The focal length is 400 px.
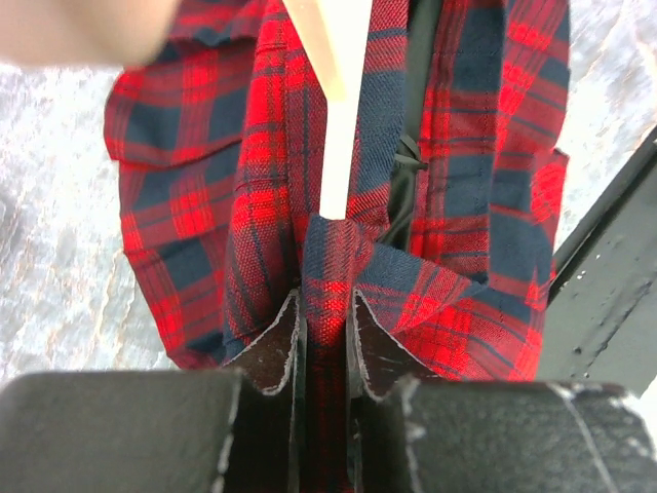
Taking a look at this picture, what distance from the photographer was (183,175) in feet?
1.004

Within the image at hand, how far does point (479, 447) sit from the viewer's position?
3.1 centimetres

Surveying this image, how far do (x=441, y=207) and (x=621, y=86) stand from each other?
27.6 centimetres

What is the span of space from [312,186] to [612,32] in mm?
404

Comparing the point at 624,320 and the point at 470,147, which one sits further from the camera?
the point at 624,320

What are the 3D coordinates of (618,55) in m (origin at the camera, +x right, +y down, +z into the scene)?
(0.266, -0.180, 0.372)

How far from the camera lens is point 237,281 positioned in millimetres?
140

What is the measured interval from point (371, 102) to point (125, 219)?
10.46 inches

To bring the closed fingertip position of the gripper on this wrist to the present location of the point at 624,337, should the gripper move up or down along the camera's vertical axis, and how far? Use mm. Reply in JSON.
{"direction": "down", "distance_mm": 61}

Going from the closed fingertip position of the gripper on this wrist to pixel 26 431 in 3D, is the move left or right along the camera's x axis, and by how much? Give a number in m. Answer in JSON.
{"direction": "left", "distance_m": 0.023}

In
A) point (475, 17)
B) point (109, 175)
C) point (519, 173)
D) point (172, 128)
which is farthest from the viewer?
point (109, 175)

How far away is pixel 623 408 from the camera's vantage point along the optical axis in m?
0.033

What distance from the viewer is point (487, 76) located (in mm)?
225

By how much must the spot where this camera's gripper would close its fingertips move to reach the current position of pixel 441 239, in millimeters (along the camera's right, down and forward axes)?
(64, -23, 83)

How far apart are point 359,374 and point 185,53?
0.314 m

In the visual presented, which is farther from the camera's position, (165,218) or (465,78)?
(165,218)

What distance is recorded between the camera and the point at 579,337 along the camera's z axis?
35.3 cm

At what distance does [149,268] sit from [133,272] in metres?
0.022

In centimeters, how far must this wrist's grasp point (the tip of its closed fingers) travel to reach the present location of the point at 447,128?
14.1

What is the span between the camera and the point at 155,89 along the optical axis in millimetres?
326

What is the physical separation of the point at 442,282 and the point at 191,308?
0.190 metres

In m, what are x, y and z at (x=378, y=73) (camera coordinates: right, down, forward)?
(0.014, -0.055, 0.126)

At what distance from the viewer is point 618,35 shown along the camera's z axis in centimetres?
37.3

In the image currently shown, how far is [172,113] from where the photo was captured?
32.0cm

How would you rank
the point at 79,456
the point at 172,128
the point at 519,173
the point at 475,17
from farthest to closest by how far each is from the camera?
the point at 172,128
the point at 519,173
the point at 475,17
the point at 79,456

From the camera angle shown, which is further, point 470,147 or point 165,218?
point 165,218

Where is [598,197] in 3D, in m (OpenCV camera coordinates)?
(0.242, -0.046, 0.364)
